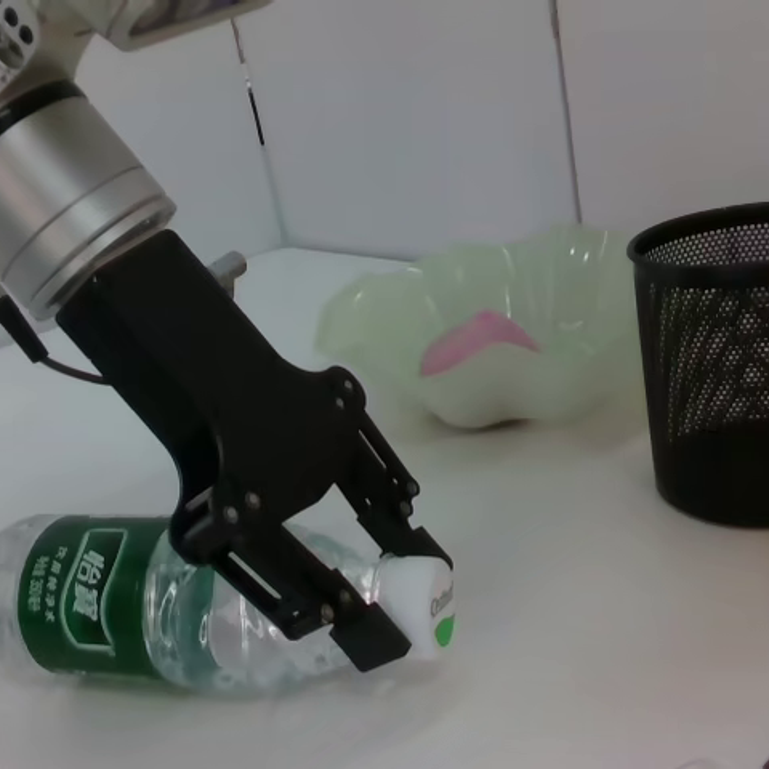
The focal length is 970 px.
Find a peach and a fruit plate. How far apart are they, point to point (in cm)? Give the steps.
Peach: pixel (483, 338), depth ~ 47.8 cm
Fruit plate: pixel (489, 401), depth ~ 47.0 cm
Offset in the image plane ~ 3.1 cm
Depth offset = 47.8 - 47.0 = 0.8 cm
Straight-line distance = sqrt(offset in the image plane**2 + depth offset**2) = sqrt(3.1**2 + 0.8**2) = 3.2 cm
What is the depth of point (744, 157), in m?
0.552
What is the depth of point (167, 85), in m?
0.911
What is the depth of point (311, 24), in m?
0.833
